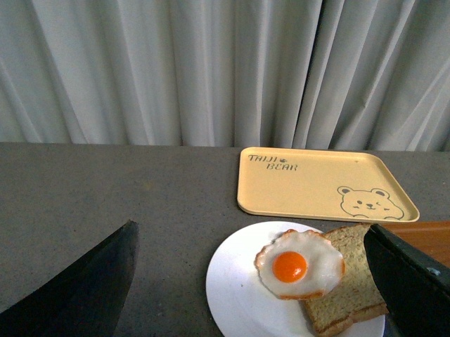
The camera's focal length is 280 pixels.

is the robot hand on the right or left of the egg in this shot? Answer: left
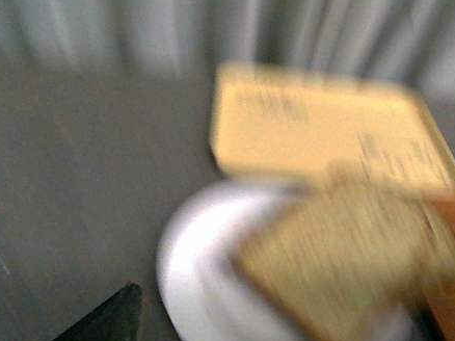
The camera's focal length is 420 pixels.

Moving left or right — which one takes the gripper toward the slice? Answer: right
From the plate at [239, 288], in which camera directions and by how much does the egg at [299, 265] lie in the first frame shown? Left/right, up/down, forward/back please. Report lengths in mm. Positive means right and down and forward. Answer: (+69, -36, -22)
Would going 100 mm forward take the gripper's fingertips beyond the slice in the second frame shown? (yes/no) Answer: no
